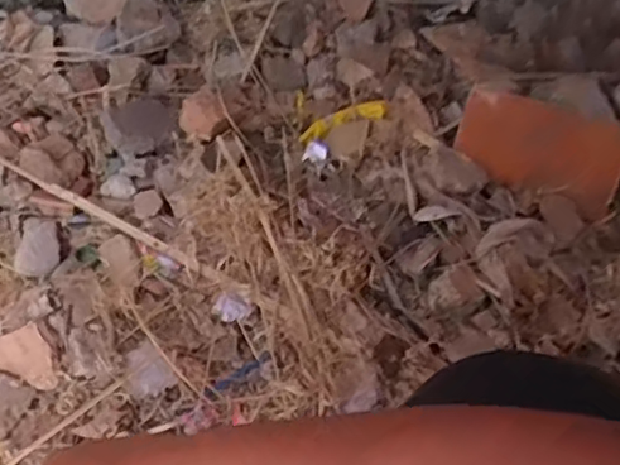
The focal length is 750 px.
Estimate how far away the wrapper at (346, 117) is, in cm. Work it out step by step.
Edges: (300, 136), (387, 106)
True size ≈ 12.6 cm
Size in pixels = √((387 - 300)² + (136 - 106)²) = 92 px
Depth = focal length · true size / size in pixels = 750 · 12.6 / 92 = 102.7 cm
